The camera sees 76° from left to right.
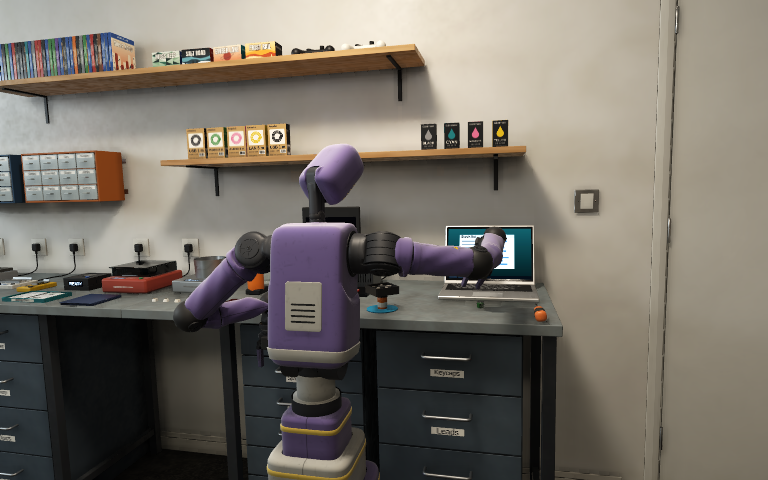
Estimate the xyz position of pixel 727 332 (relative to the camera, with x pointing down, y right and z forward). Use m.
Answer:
(0.338, 1.256, 1.808)

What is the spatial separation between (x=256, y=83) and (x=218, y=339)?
1154 mm

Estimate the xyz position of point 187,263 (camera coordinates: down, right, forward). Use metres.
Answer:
(0.108, -0.899, 2.262)

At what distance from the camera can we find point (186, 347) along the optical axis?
7.590 feet

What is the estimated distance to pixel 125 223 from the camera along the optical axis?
2.31 meters

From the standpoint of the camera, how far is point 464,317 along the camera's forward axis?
1444 mm

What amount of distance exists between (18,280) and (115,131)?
75.8 centimetres

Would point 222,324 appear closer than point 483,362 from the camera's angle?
Yes

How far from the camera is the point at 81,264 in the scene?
7.855 ft

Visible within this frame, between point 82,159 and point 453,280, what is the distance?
1672mm

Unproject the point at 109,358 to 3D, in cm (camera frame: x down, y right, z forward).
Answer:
(51.0, -118.1, 212.7)

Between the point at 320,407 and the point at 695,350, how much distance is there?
148.0 centimetres

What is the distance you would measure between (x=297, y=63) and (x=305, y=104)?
23.4 cm

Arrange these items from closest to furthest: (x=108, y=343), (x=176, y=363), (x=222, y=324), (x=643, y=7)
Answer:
(x=222, y=324) < (x=643, y=7) < (x=108, y=343) < (x=176, y=363)

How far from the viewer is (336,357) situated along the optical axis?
109.9 centimetres

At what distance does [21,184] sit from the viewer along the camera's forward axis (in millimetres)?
2287

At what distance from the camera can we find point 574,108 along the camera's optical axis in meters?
1.82

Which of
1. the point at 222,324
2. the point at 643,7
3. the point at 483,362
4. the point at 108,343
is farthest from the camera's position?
the point at 108,343

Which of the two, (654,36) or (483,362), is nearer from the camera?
(483,362)

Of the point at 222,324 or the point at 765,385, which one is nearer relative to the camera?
the point at 222,324

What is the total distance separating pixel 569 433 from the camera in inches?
77.19

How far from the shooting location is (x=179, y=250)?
226.4 centimetres

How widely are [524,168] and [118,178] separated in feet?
5.86
